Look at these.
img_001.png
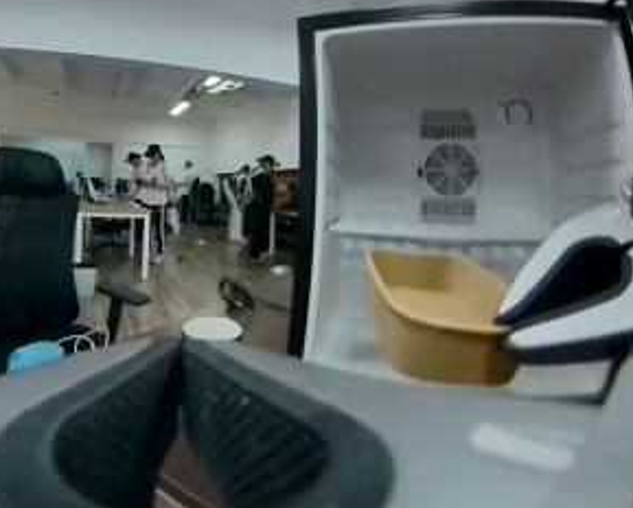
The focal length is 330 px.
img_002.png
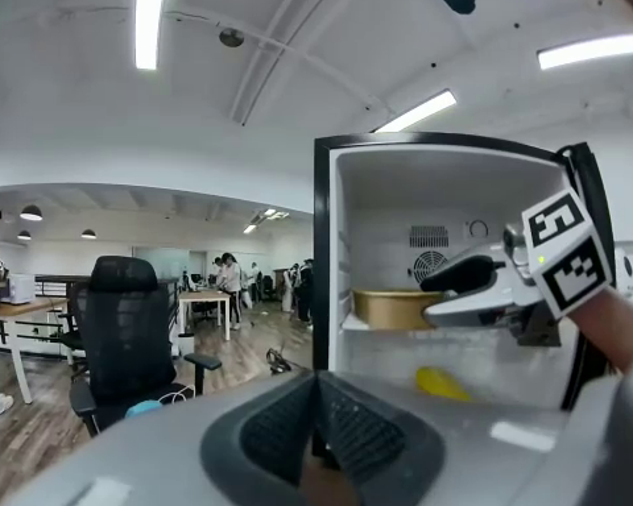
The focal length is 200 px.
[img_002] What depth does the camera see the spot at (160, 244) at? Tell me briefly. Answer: 389 cm.
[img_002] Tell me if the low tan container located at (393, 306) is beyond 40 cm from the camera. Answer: no
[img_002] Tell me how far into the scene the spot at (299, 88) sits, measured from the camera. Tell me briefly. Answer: Roughly 224 cm.
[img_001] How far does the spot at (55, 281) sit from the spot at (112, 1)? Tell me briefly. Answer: That's roughly 269 cm.
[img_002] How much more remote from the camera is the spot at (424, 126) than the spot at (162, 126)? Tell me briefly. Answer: Approximately 49 cm.
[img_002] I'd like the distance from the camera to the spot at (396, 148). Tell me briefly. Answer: Close to 24 cm.
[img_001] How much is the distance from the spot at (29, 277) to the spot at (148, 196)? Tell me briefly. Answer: They're about 331 cm apart.
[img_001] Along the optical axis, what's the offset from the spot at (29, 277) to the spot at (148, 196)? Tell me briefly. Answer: I'd say 298 cm.
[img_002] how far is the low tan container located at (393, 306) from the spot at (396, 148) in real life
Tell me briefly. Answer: It comes to 21 cm.
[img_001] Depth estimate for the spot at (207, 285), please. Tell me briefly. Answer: 322 cm from the camera.
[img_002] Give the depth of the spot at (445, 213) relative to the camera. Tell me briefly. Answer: The depth is 40 cm.
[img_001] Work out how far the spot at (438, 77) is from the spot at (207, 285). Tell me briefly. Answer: Straight line: 305 cm.
